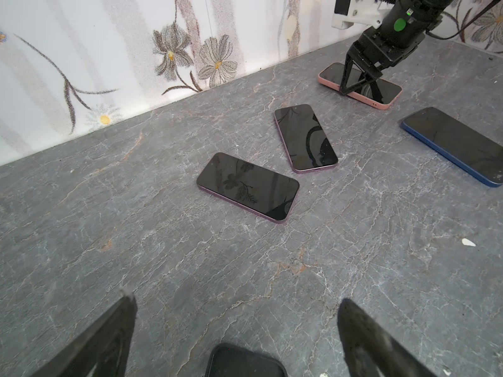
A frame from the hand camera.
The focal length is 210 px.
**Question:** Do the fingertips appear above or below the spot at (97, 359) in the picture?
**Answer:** above

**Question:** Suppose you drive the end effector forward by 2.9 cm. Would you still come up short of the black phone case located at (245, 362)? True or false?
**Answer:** true

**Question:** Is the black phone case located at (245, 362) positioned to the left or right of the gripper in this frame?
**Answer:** right

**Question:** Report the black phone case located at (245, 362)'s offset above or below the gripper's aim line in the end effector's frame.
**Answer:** down by 14.4 cm

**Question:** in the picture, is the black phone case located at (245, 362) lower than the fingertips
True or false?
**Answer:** true

